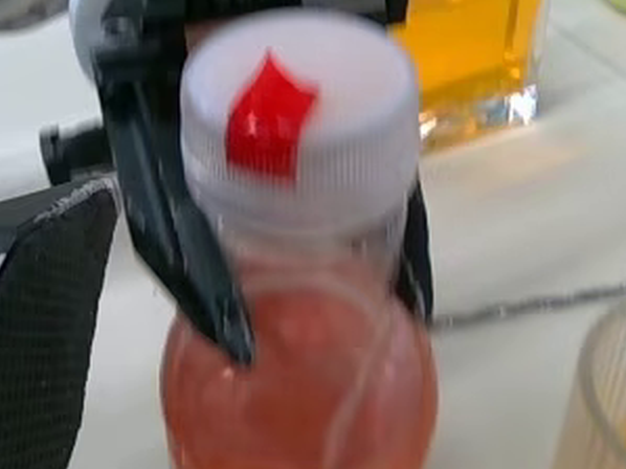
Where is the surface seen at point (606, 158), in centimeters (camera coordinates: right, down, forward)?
(14.9, -3.9, 41.0)

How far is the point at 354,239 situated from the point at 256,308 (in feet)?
0.08

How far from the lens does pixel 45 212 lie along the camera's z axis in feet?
0.27

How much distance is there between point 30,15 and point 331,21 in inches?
6.76

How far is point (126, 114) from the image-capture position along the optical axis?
0.17 metres

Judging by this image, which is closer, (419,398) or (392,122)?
(392,122)

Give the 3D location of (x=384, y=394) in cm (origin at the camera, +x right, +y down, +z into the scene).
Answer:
(1.3, 2.9, 15.3)

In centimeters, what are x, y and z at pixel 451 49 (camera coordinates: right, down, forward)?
(6.5, -8.8, 37.9)

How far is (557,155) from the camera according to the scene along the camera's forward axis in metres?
0.41

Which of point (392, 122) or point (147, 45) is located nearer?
point (392, 122)

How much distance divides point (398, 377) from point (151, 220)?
0.06 m

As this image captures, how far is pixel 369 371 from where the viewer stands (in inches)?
5.83

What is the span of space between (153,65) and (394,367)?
81 millimetres

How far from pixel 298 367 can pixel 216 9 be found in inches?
3.26

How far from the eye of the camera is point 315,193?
0.368 feet

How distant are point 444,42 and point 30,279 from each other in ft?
1.07

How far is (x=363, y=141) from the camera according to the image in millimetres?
109

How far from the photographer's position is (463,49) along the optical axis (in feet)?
1.25

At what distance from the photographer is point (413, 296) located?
0.17 metres

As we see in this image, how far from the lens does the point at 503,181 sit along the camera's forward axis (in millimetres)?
399
